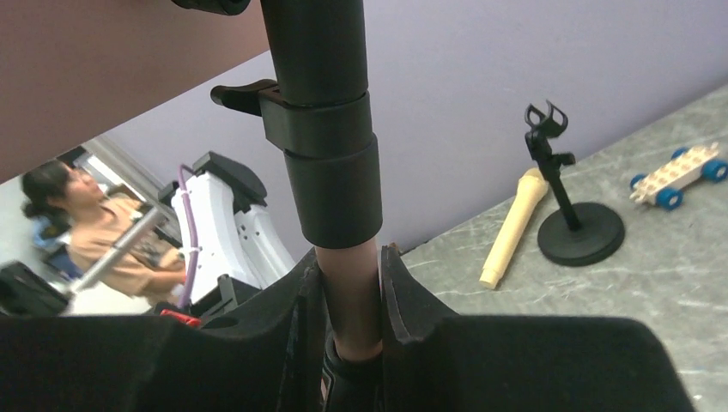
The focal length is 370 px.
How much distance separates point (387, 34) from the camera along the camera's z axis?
1.919 feet

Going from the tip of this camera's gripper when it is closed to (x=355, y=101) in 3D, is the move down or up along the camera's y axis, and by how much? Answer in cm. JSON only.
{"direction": "up", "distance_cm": 4.2}

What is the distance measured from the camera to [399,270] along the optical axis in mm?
106

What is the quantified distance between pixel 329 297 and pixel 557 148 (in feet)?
2.309

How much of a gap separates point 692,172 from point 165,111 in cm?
79.9

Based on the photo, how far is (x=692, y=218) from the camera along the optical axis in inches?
18.15

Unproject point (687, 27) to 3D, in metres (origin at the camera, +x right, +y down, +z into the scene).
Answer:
(0.496, -0.276, 0.578)

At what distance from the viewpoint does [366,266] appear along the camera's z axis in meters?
0.108

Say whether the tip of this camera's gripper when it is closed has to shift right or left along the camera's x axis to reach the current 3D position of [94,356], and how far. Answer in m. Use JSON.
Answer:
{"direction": "left", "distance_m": 0.018}

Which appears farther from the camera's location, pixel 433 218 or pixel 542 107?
pixel 433 218

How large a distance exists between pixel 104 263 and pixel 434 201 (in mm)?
771

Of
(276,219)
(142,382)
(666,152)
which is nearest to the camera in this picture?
(142,382)

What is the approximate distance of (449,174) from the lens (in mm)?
714

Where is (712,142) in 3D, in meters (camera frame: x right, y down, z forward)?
(0.484, -0.087, 0.521)

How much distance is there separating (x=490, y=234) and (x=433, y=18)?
371mm

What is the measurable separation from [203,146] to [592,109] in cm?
69.4

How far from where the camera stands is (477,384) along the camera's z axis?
0.030m

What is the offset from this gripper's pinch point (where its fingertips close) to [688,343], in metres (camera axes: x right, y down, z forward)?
(0.326, 0.122, 0.222)

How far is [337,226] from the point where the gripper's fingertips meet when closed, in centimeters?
5.3

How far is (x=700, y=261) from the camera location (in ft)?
1.376

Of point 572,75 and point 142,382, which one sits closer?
point 142,382

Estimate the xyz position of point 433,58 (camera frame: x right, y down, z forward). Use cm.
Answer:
(10.1, -23.6, 60.4)

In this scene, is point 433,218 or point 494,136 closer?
point 494,136

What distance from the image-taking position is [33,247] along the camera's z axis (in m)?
2.232

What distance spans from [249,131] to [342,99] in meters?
0.626

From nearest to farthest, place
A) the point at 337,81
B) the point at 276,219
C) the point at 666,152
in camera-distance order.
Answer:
the point at 337,81 → the point at 666,152 → the point at 276,219

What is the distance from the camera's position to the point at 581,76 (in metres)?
0.617
